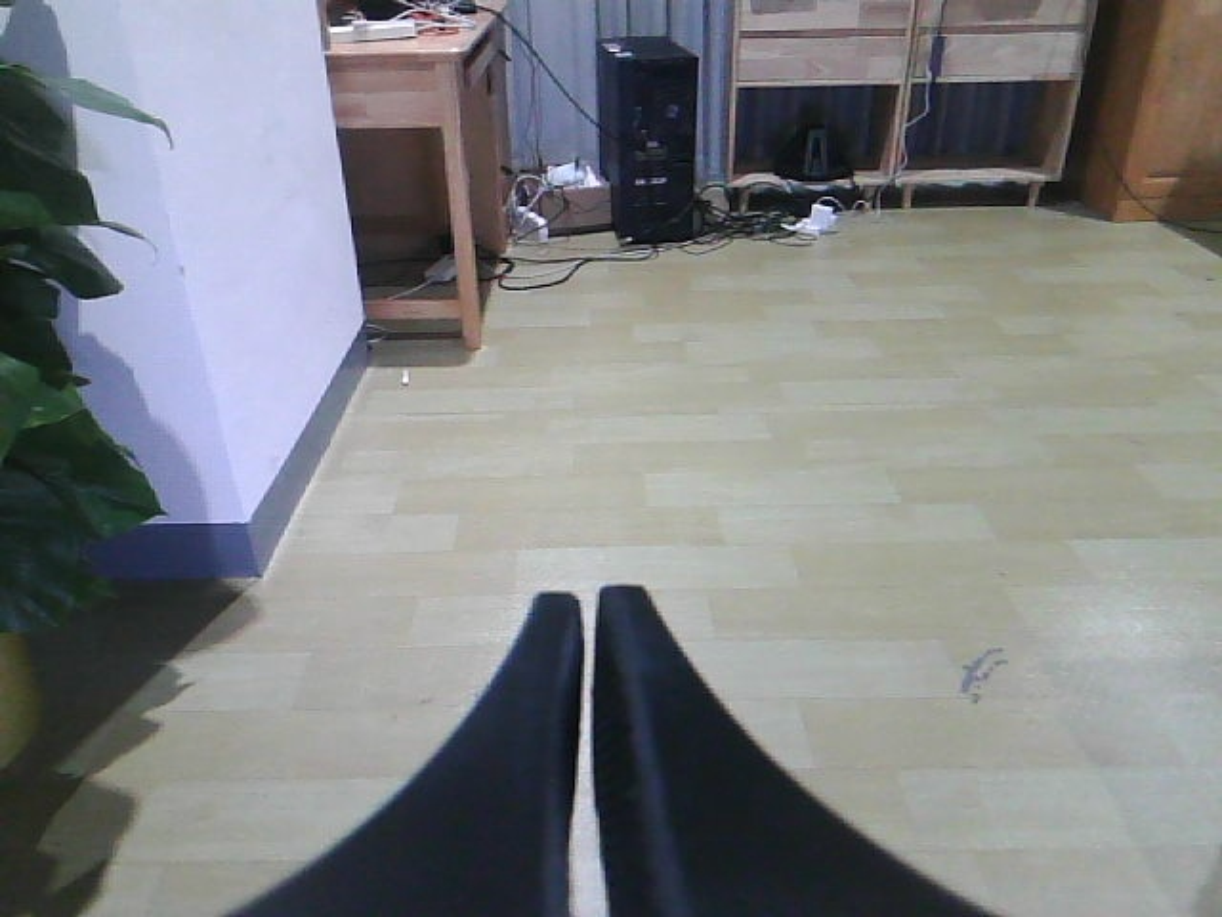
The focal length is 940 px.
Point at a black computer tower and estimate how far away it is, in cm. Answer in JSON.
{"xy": [646, 75], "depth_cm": 274.9}
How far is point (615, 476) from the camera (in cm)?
186.1
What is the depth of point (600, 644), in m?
0.10
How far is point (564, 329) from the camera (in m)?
2.54
